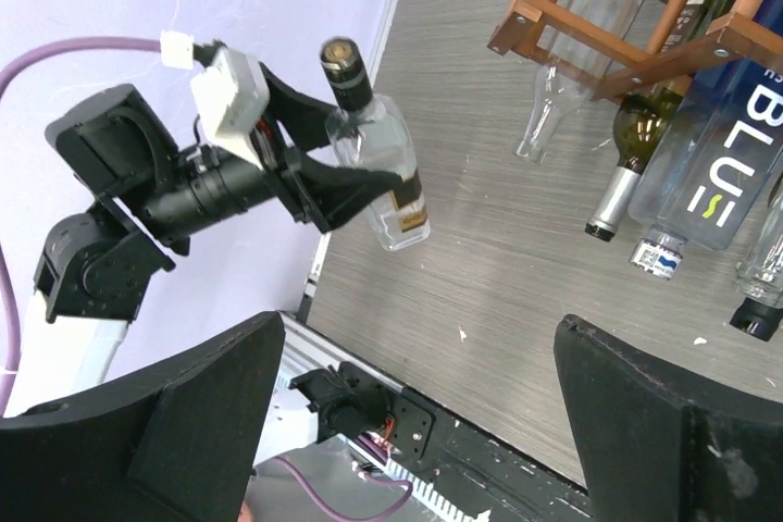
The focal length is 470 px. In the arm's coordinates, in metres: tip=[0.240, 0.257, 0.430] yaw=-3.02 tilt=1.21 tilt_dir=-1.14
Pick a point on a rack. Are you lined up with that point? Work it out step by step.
Rack: pixel (738, 38)
Where the gripper would land if lowered straight down: (679, 358)
Offset right in the picture: about 0.094 m
Offset up in the picture: about 0.167 m
Picture right, in the arm's axes = (cos(yaw), sin(yaw)) = (cos(-3.02), sin(-3.02)) = (-0.993, -0.121)
Picture up, in the arm's axes = (-sin(yaw), cos(yaw)) = (0.121, -0.993)
Move = offset right * picture right + offset up * picture up = 0.094 * (-0.993, -0.121) + 0.167 * (0.121, -0.993) = (-0.073, -0.177) m
Target = tip + move = (0.240, 0.257) + (-0.073, -0.177) = (0.167, 0.080) m
Distance to move = sqrt((-0.073)^2 + (-0.177)^2) = 0.191 m
Lined up (within 0.02 m)? 0.191 >= 0.02, so no
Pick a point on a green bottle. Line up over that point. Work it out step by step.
Green bottle: pixel (645, 111)
Where the gripper would land if lowered straight down: (679, 358)
Offset right in the picture: about 0.016 m (measured in the arm's xy plane; from this camera angle, the point appears left of the landing spot)
Offset up in the picture: about 0.215 m
Picture right, in the arm's axes = (cos(yaw), sin(yaw)) = (cos(-3.02), sin(-3.02)) = (-0.993, -0.121)
Picture up, in the arm's axes = (-sin(yaw), cos(yaw)) = (0.121, -0.993)
Move = offset right * picture right + offset up * picture up = 0.016 * (-0.993, -0.121) + 0.215 * (0.121, -0.993) = (0.010, -0.215) m
Target = tip + move = (0.240, 0.257) + (0.010, -0.215) = (0.250, 0.042) m
Distance to move = sqrt(0.010^2 + (-0.215)^2) = 0.215 m
Already lined up (within 0.02 m)? 0.215 >= 0.02, so no
